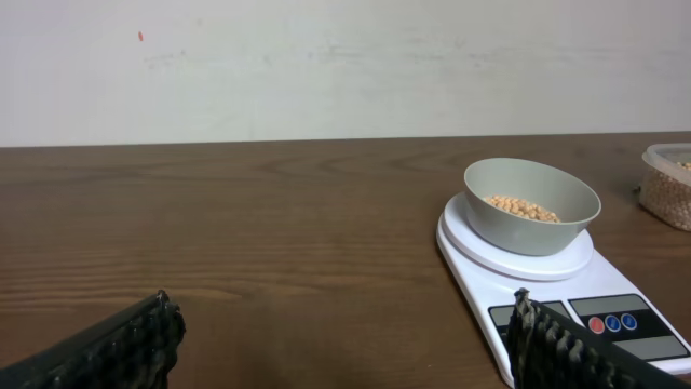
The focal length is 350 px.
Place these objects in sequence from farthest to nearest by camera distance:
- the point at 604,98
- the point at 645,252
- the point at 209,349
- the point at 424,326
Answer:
the point at 604,98, the point at 645,252, the point at 424,326, the point at 209,349

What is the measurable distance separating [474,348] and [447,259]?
0.088m

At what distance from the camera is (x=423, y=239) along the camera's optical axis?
0.390 metres

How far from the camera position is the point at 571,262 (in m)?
0.312

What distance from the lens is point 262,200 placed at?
1.456 feet

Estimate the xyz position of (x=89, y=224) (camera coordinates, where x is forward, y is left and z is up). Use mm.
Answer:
(388, 289, -33)

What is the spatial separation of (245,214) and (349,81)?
0.290m

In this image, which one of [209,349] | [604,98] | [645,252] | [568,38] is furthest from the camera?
[604,98]

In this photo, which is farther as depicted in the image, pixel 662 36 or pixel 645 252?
pixel 662 36

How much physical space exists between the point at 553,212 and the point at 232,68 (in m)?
0.481

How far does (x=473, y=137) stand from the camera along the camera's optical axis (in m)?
0.653

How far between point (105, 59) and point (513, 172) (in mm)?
579

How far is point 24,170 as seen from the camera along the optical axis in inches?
19.01

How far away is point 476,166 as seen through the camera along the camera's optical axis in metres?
0.364

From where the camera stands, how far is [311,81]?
22.34 inches

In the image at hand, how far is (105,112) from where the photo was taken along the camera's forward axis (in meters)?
0.549

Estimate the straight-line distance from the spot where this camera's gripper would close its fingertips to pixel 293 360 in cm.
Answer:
19.3

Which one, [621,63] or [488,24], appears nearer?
[488,24]

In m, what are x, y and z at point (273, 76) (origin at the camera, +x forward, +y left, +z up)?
(0.556, 0.117, 0.188)

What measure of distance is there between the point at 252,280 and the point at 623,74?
2.422 feet

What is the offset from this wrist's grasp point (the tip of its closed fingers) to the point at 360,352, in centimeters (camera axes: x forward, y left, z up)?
(17.3, -1.1, -8.8)

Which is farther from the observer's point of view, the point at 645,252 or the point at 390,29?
the point at 390,29

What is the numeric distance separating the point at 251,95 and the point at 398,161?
26.0 centimetres

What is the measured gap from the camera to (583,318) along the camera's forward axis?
0.917 feet

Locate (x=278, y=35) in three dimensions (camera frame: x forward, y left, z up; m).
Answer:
(0.526, 0.105, 0.240)

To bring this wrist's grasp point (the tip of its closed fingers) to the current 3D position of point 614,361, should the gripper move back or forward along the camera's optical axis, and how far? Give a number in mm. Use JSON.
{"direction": "back", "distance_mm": 32}

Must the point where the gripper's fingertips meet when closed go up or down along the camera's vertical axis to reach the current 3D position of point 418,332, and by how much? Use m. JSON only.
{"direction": "down", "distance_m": 0.079}
